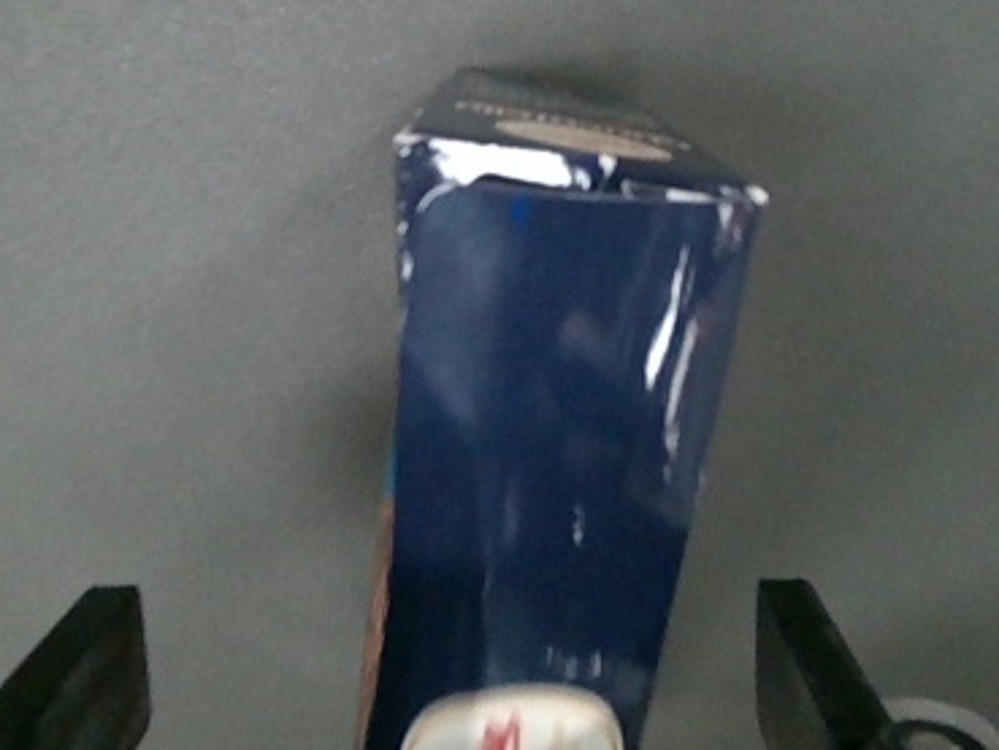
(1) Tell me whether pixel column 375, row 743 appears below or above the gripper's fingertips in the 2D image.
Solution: Below
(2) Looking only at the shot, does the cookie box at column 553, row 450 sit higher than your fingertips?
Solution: Yes
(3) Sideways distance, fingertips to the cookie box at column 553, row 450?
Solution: Right: 1.6 cm
